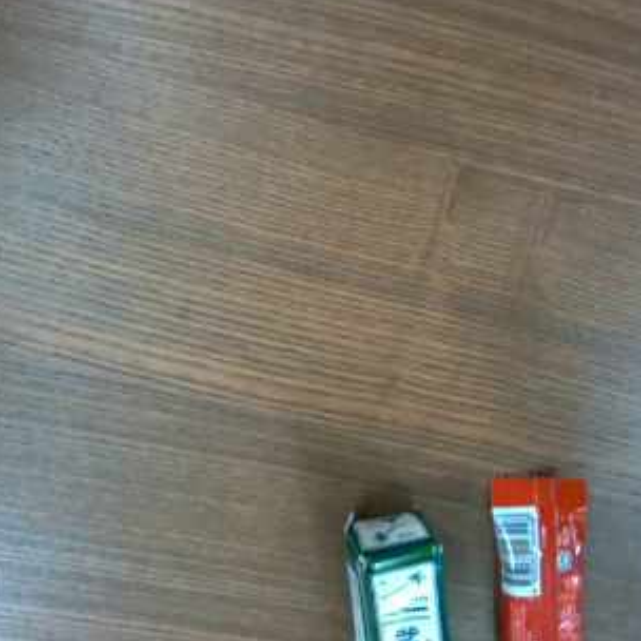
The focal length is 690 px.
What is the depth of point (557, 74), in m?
0.238
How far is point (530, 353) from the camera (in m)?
0.248
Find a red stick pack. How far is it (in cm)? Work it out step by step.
Location: (538, 504)
Opposite edges: (502, 587), (583, 587)
Apparent size = 583 - 502 = 81 px
Real size: about 3.0 cm
Depth = focal length * real size / apparent size = 690 * 3.0 / 81 = 25.6 cm
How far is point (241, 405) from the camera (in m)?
0.239
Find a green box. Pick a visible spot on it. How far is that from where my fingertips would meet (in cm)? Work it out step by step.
Where the fingertips would meet: at (319, 562), depth: about 9.5 cm
Green box: at (397, 572), depth: about 22.3 cm
Ahead = object depth - fingertip depth = 22.3 - 9.5 = 12.8 cm
Right of the fingertips: about 2.4 cm
Down from the fingertips: about 4.8 cm
Distance = sqrt(ahead^2 + right^2 + down^2) = sqrt(12.8^2 + 2.4^2 + 4.8^2) = 13.9 cm
